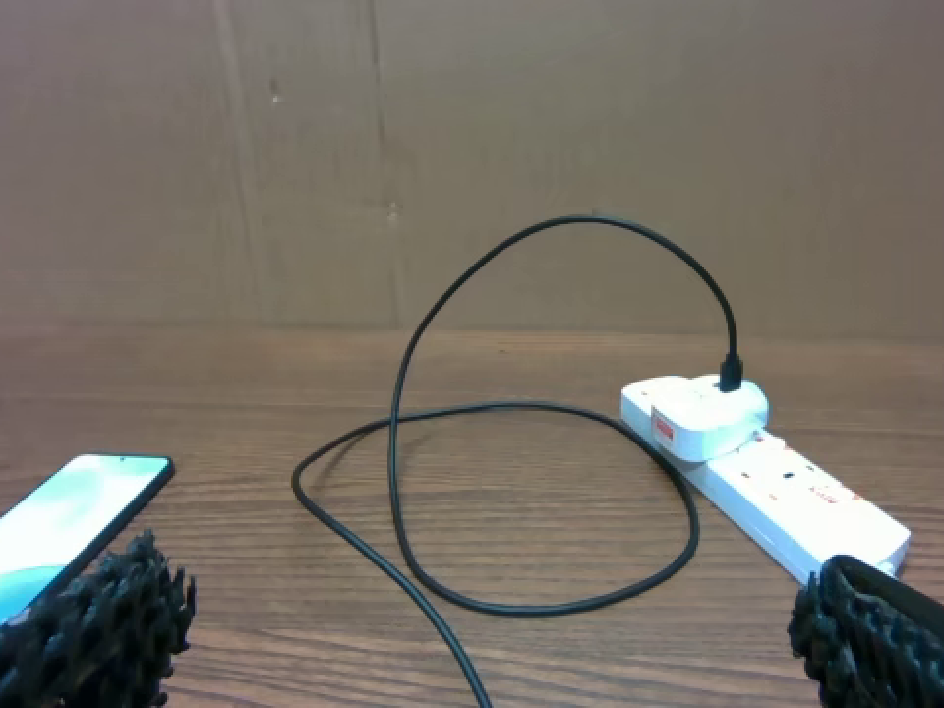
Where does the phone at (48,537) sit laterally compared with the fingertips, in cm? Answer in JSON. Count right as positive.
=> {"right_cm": -26.9}
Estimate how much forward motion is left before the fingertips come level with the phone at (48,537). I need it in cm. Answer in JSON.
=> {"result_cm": 21.6}
